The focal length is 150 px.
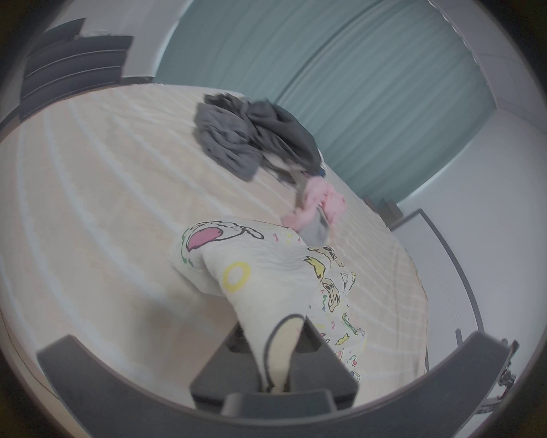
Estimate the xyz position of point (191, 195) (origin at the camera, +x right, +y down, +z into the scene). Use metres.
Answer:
(-0.129, -0.037, 0.216)

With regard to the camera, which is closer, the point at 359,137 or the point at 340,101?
the point at 340,101

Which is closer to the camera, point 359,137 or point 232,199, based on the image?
point 232,199

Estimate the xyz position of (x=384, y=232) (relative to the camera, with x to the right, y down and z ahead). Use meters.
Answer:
(0.852, 0.104, 0.952)

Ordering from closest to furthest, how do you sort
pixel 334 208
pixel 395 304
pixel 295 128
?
1. pixel 295 128
2. pixel 334 208
3. pixel 395 304

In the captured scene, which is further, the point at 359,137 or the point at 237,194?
the point at 359,137

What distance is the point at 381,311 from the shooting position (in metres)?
0.371

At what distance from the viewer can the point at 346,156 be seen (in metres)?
1.341

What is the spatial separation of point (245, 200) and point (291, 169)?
18.4 cm

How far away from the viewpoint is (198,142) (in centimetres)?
30.2

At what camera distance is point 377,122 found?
1.049 metres

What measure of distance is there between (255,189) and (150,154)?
0.730 ft

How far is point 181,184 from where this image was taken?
0.214 metres

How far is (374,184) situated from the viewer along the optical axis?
1.484 m

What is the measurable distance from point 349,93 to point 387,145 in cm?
62.6

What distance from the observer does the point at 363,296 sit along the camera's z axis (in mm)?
355

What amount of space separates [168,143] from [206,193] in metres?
0.149

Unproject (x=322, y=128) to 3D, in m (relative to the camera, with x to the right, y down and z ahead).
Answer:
(0.478, -0.863, 1.227)

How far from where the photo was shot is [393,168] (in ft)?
4.172

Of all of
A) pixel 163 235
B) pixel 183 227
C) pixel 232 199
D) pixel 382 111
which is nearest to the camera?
pixel 163 235

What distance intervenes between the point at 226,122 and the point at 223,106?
2.37 inches

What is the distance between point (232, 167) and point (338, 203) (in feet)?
0.943

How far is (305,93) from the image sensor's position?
41.86 inches
